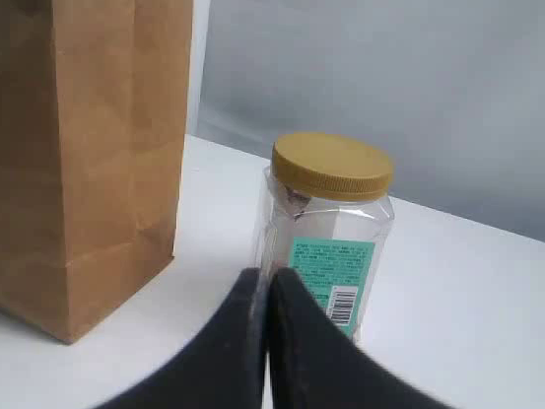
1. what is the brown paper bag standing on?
it's standing on a white surface.
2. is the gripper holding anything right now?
no, it doesn't look like the gripper is holding anything.
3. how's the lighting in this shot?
bright and fairly even
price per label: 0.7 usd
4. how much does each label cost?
each label costs 0.7 usd.
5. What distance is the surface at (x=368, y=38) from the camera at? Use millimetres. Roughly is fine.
770 millimeters.
